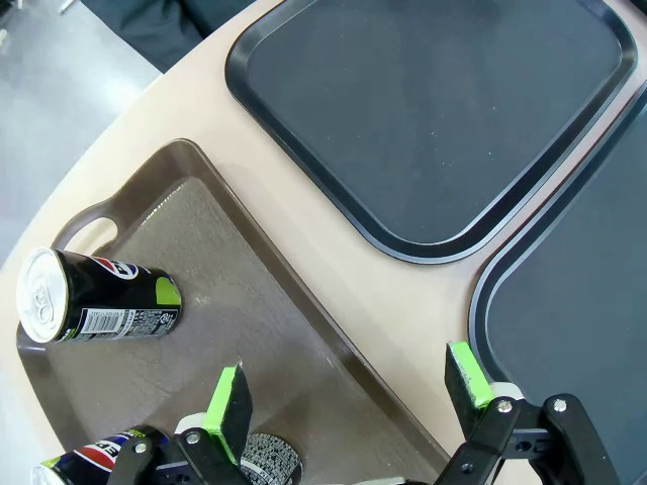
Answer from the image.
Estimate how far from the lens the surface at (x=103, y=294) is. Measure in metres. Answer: 0.173
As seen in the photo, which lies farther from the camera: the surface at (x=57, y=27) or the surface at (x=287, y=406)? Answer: surface at (x=57, y=27)
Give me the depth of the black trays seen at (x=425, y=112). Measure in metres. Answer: 0.247
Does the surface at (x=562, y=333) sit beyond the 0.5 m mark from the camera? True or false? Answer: false
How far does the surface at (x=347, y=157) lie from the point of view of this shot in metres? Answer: 0.252
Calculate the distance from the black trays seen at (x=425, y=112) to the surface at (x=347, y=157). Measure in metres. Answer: 0.068
